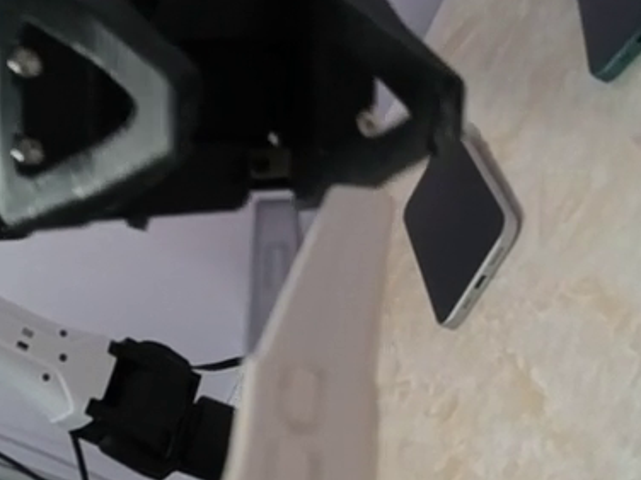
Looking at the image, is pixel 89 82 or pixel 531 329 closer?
pixel 89 82

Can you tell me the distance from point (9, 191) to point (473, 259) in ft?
0.95

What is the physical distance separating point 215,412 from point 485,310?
29.6cm

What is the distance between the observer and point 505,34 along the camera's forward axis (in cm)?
55.8

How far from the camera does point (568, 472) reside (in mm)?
306

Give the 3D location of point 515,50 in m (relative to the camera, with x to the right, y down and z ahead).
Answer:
(0.120, -0.117, 0.528)

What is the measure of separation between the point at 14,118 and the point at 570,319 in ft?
0.79

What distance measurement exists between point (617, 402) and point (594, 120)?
0.15m

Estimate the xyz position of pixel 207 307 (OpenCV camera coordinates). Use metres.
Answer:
(-0.113, 0.067, 0.859)

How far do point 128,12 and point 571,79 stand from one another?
0.32 m

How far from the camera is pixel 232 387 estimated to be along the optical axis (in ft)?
2.91

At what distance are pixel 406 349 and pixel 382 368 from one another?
0.102 feet

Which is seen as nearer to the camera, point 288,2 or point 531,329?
point 288,2

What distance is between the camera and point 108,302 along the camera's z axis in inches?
33.25

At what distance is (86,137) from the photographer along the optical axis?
0.20 meters

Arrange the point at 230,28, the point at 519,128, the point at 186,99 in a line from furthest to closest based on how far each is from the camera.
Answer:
the point at 519,128 > the point at 230,28 > the point at 186,99

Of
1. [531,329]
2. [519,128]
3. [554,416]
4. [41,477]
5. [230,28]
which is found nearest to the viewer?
[230,28]

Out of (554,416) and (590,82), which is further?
(590,82)

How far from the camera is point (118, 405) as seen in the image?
596mm

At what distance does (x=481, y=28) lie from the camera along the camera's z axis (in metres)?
0.61

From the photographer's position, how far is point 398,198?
63.3 centimetres

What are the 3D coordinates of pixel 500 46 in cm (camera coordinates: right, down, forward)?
(11.7, -12.6, 55.9)

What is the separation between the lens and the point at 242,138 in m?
0.25
